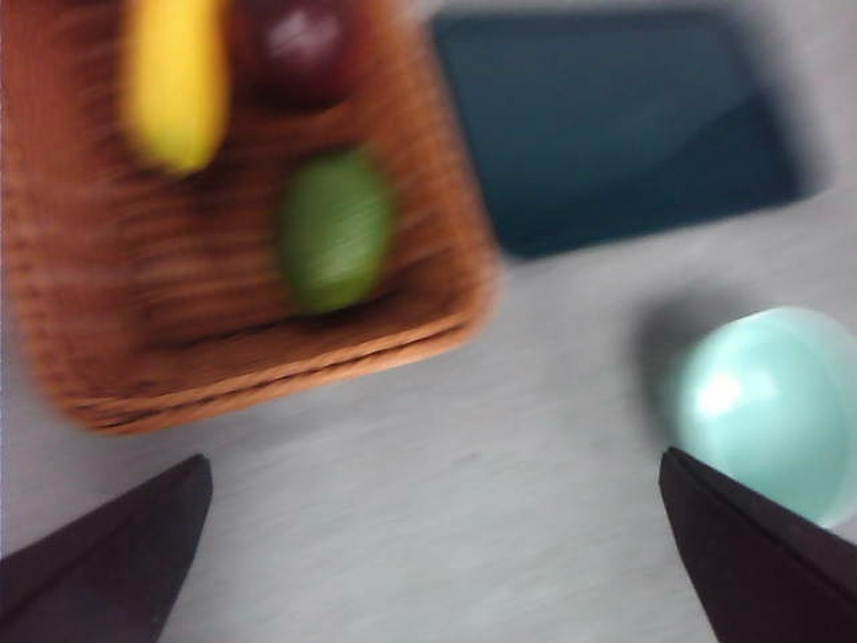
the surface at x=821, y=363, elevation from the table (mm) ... 40
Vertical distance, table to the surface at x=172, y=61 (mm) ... 47
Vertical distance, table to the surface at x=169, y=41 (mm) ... 48
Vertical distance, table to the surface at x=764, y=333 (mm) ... 37
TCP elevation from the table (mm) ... 203
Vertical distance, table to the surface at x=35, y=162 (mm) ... 48
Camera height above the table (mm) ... 325
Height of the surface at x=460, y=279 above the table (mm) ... 58
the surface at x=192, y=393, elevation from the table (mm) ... 65
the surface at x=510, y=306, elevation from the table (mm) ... 0
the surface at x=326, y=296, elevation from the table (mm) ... 46
